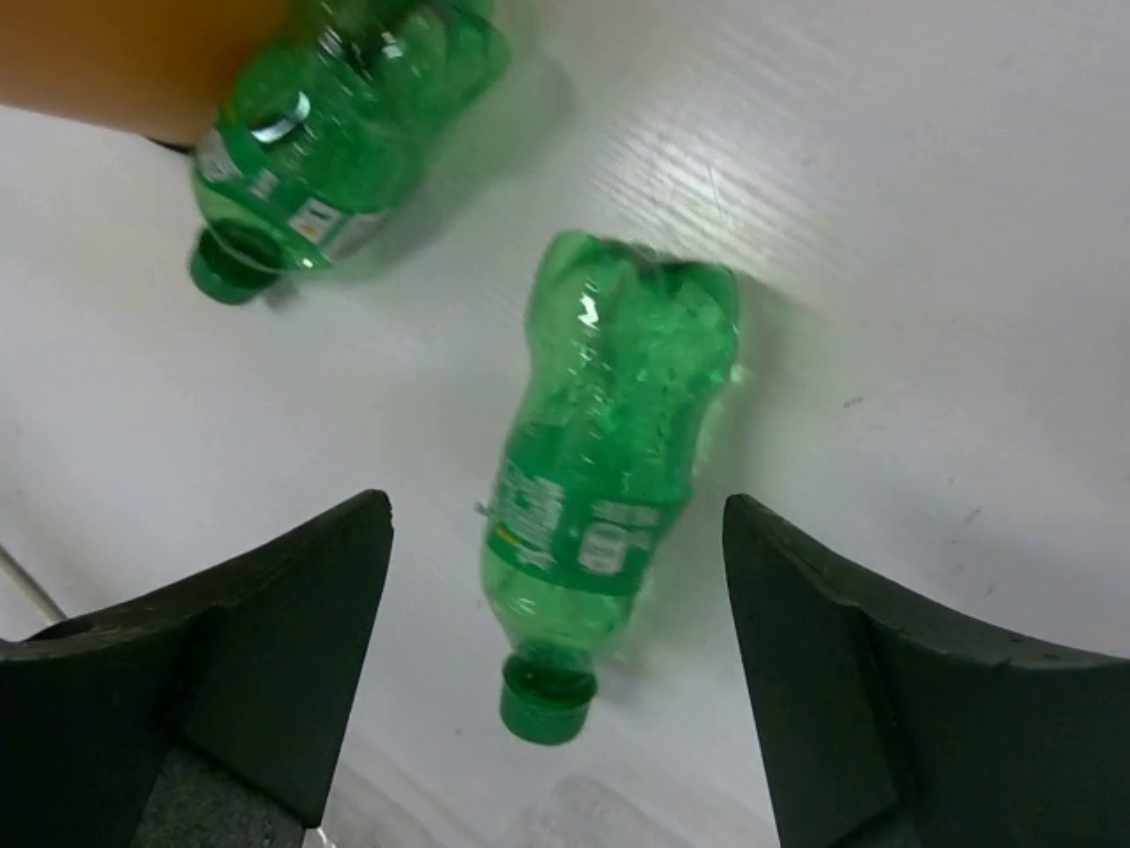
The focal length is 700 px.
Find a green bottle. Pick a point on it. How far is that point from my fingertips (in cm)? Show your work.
Where the fingertips would meet: pixel (553, 508), depth: about 14.9 cm
Green bottle: pixel (629, 327), depth: about 17.6 cm
Ahead = object depth - fingertip depth = 17.6 - 14.9 = 2.7 cm
Right of the fingertips: about 1.8 cm
Down from the fingertips: about -4.2 cm
Distance = sqrt(ahead^2 + right^2 + down^2) = sqrt(2.7^2 + 1.8^2 + (-4.2)^2) = 5.3 cm
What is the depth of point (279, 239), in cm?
24.3
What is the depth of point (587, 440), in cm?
18.0
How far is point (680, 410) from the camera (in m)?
0.181
